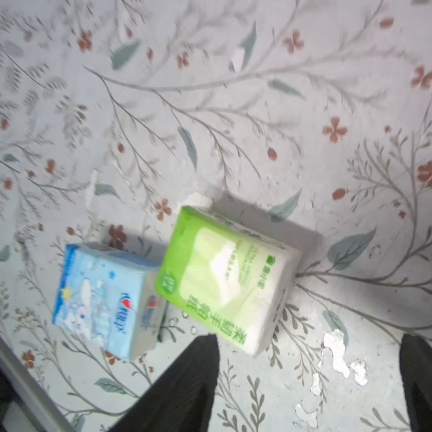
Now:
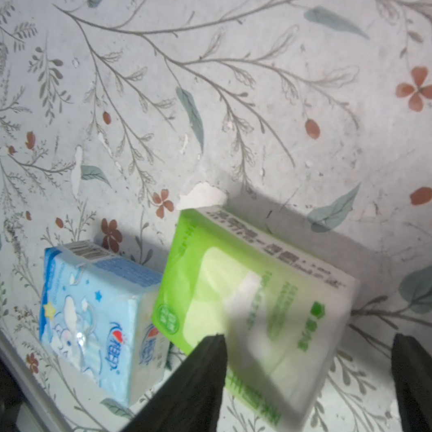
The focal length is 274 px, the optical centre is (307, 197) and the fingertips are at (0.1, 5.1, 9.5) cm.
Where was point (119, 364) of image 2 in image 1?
[125, 325]
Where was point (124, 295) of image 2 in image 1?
[133, 272]
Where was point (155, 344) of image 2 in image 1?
[152, 315]
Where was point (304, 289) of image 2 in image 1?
[262, 249]
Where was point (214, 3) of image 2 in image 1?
[208, 73]
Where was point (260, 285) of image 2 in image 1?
[234, 248]
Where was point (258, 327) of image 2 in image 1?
[233, 277]
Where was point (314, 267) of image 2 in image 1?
[271, 241]
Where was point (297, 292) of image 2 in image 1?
[258, 251]
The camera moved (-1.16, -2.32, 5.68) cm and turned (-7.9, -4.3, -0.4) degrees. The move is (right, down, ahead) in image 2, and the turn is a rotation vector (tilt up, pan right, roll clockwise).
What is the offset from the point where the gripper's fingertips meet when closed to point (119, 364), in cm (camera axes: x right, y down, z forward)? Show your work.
Same point in image 1: (125, 325)
Lens distortion: small
Corrected for the turn = (125, 325) rotated by (7.9, 4.3, 0.4) degrees = (161, 276)
Disparity in y = 276 - 364 = -88 px
Pixels from centre = 276 - 197 = 79 px
Depth = (focal length * move down - pixels from centre * move ahead) / disparity = (274 * (-2.32) - 79 * 5.68) / (-88) = (-635.68 - 448.72) / (-88) = -1084.4 / (-88) = 12.3 cm
Right of the camera ~ -8.5 cm
Down from the camera ~ 7.0 cm
Offset = (right, down, depth) - fingertips = (-8.5, 7.0, 12.3) - (0.1, 5.1, 9.5) = (-8.6, 1.9, 2.8) cm
Is that point where the fingertips would close? no
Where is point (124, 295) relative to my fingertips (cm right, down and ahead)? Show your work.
Same point in image 1: (133, 272)
Lens distortion: small
Corrected for the turn = (133, 272) rotated by (7.9, 4.3, 0.4) degrees = (164, 229)
Disparity in y = 229 - 295 = -66 px
Pixels from centre = 229 - 197 = 32 px
Depth = (focal length * move down - pixels from centre * move ahead) / disparity = (274 * (-2.32) - 32 * 5.68) / (-66) = (-635.68 - 181.76) / (-66) = -817.44 / (-66) = 12.4 cm
Right of the camera ~ -8.3 cm
Down from the camera ~ 4.2 cm
Offset = (right, down, depth) - fingertips = (-8.3, 4.2, 12.4) - (0.1, 5.1, 9.5) = (-8.4, -0.9, 2.9) cm
Is that point where the fingertips would close? no
